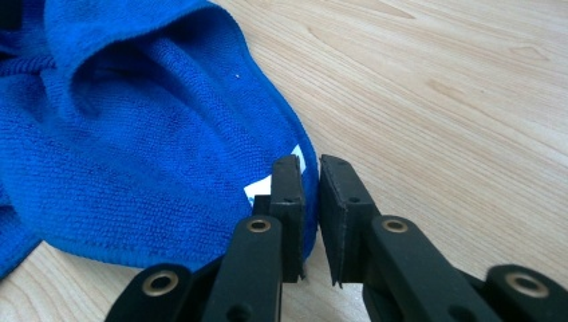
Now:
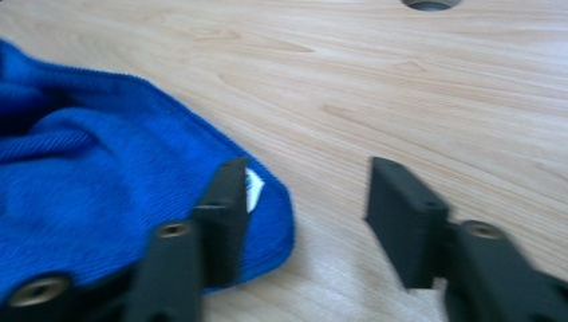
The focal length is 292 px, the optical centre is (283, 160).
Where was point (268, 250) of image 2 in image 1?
hidden
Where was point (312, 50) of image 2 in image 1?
[414, 17]
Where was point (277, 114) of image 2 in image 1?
[377, 82]
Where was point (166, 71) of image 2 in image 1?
[246, 14]
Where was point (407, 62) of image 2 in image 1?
[526, 47]
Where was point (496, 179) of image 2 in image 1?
out of view
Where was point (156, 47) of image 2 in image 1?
out of view
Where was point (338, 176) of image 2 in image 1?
[448, 160]
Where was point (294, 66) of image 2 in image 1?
[393, 31]
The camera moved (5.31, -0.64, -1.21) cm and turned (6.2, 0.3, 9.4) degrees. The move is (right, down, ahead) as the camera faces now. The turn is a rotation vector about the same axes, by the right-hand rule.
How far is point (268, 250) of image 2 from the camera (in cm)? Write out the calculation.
In image 1: hidden, so can't triangulate
Estimated depth ≈ 11.8 cm
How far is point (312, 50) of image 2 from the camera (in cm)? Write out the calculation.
In image 1: (414, 17)
Lens distortion: small
Corrected for the turn = (414, 17) rotated by (-6.2, -0.3, -9.4) degrees = (385, 36)
Shift in x = 385 - 312 = 73 px
Pixels from centre = 385 - 283 = 102 px
Depth = (focal length * move right - pixels from centre * move ahead) / shift = (292 * 5.31 - 102 * (-1.21)) / 73 = (1550.52 - (-123.42)) / 73 = 1673.94 / 73 = 22.9 cm
